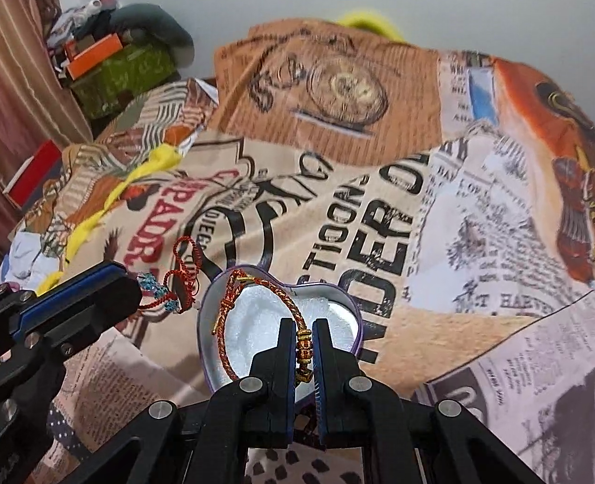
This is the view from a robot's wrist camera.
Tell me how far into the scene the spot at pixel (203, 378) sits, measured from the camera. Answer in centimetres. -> 17.5 centimetres
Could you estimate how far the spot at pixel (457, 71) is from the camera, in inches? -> 17.1 inches
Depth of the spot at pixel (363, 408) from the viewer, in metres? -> 0.070 metres
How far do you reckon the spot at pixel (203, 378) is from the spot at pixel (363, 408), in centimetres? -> 14.2 centimetres
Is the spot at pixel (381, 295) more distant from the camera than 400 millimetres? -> no
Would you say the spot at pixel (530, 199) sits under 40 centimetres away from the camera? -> yes
